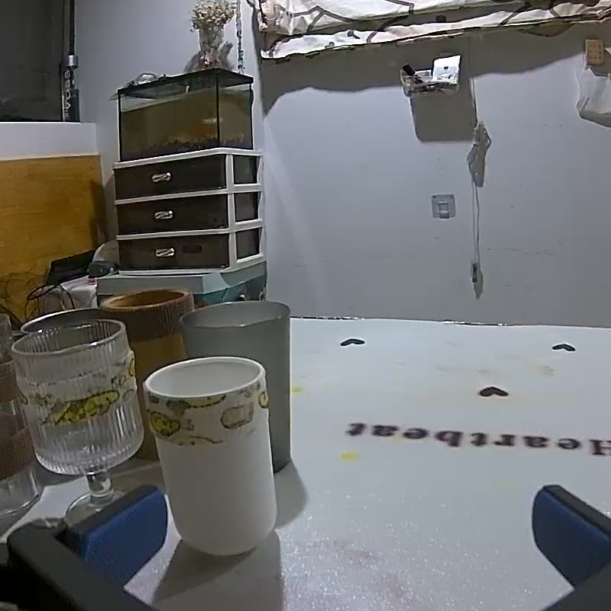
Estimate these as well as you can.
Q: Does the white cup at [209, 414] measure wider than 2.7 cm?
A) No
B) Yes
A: B)
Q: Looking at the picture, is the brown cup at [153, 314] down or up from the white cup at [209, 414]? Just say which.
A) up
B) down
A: A)
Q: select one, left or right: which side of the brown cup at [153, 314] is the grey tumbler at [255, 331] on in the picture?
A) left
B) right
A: B)
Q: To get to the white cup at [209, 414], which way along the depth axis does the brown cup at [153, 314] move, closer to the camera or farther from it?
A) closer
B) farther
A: A)
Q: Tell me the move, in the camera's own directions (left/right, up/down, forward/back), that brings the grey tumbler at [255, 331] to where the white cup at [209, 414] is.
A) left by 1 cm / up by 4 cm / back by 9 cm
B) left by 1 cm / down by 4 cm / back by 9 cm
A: B)
